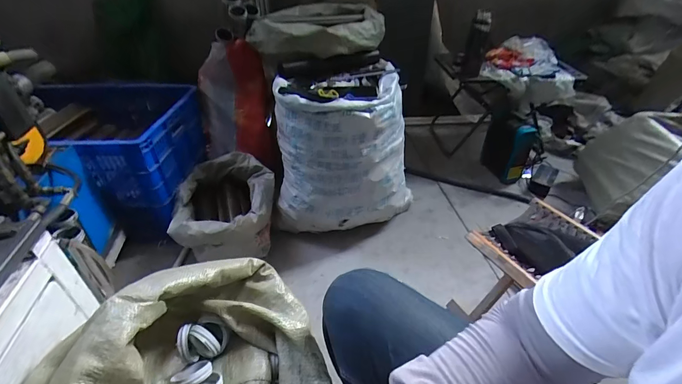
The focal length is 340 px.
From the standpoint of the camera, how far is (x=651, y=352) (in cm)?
23.1

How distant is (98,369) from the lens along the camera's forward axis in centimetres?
40.5

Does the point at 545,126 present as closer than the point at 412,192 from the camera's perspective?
No

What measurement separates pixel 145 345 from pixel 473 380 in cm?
52.4

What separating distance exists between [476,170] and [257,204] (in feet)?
2.979

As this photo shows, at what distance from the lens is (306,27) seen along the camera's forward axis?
1157 mm

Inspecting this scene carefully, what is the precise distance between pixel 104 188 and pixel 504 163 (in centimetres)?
137.2

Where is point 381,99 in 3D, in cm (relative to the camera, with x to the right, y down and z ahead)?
(10.8, -24.9, 92.4)

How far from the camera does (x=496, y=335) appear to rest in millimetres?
344

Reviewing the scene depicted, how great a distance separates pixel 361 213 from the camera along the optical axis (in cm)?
111.0

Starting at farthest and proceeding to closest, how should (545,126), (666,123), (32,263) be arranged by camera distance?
(545,126)
(666,123)
(32,263)

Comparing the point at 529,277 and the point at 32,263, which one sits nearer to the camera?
the point at 32,263

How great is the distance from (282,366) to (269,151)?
1009 mm

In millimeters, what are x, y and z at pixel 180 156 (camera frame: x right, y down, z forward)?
(-574, -128, 1224)

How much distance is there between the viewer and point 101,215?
1055 millimetres

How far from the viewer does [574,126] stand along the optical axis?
159.7 cm

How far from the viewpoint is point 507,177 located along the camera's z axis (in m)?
1.371

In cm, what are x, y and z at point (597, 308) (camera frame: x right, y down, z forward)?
(19.7, 8.9, 26.3)

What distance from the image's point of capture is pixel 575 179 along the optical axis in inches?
57.27

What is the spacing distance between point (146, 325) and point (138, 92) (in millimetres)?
1317

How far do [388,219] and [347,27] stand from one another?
2.147 feet

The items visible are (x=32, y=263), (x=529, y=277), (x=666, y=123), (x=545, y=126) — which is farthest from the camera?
(x=545, y=126)

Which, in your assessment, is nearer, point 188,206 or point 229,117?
point 188,206
